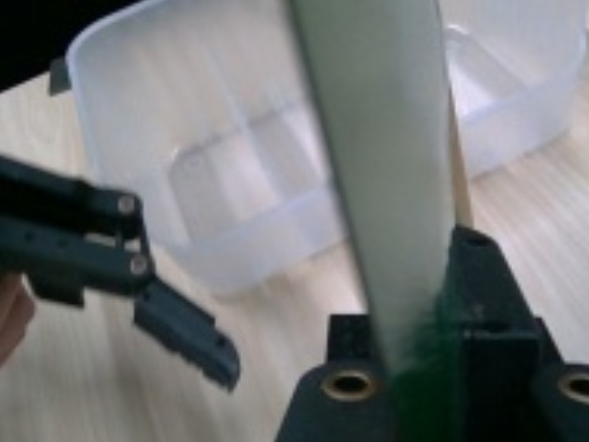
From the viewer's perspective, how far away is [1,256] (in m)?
0.22

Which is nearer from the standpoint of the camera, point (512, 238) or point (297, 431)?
point (297, 431)

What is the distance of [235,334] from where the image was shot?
328mm

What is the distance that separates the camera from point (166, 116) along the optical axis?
1.350 ft

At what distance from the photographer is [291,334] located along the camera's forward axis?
31.8 centimetres

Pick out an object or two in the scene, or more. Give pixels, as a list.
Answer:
- thin green-and-white film [387,238]

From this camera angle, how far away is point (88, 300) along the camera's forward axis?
369 mm

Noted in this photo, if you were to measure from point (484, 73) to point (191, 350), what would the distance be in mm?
271

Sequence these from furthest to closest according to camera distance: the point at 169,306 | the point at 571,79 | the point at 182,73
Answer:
the point at 182,73, the point at 571,79, the point at 169,306

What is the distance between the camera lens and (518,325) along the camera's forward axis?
0.243 feet

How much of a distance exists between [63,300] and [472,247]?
18.2 centimetres

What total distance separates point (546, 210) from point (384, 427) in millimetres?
282

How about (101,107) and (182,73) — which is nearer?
(101,107)

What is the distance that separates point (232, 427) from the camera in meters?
0.30

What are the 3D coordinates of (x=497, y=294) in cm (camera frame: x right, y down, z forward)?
(2.5, 0.9, 8.2)

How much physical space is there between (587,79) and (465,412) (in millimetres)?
347

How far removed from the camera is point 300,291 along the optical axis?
1.095ft

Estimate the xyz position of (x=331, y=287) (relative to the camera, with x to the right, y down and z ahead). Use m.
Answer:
(0.019, 0.033, 0.330)
